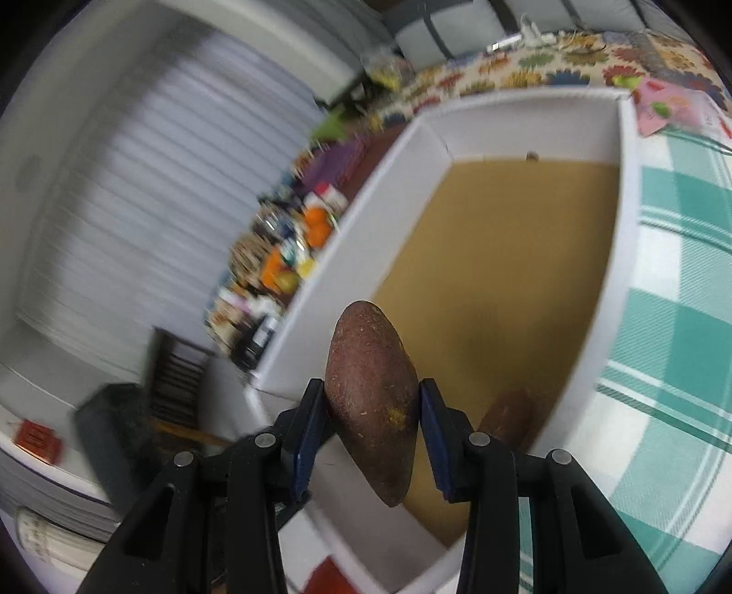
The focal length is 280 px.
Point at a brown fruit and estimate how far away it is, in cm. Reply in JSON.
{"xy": [373, 402], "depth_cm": 9.7}
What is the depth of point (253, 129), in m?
2.167
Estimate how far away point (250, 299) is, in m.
0.815
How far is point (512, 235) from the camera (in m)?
0.275
